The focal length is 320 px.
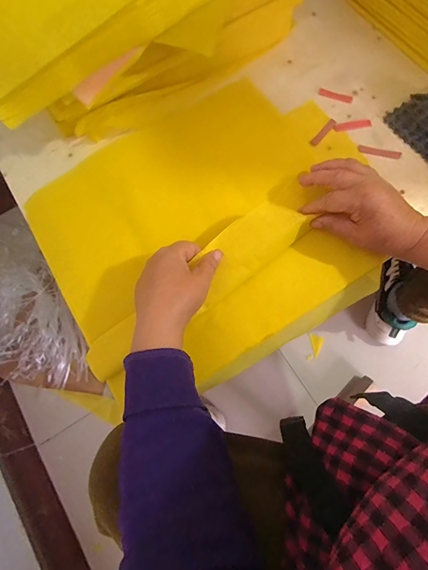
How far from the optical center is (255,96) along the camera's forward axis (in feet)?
1.50

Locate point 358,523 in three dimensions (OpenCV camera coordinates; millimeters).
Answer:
(96, 159, 210)

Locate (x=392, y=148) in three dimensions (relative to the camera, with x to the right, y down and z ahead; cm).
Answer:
(23.7, -18.1, 42.6)

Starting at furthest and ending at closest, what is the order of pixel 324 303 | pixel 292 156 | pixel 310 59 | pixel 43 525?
pixel 43 525
pixel 310 59
pixel 292 156
pixel 324 303

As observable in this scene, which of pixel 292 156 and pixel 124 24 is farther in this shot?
pixel 292 156

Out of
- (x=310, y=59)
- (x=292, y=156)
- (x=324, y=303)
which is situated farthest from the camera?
(x=310, y=59)

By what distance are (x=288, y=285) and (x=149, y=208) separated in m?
0.20

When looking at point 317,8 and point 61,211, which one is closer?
point 61,211

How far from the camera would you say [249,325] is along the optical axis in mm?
369

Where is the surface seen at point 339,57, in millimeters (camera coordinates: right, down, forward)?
(184, -334, 473)

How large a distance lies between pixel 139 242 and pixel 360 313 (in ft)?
1.93

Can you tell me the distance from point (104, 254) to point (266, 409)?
1.732ft

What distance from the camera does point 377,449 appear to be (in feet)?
0.90

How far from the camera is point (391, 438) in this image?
276 mm

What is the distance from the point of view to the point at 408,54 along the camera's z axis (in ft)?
1.56

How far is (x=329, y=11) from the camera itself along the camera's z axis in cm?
50.1

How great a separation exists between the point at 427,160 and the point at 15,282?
91.2cm

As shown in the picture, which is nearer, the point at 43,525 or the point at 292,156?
the point at 292,156

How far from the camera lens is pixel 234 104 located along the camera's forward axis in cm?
45.6

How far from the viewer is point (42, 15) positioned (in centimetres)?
27.7

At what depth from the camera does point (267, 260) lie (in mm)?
380

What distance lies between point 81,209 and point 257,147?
24.2 cm

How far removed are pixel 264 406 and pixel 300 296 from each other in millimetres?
443
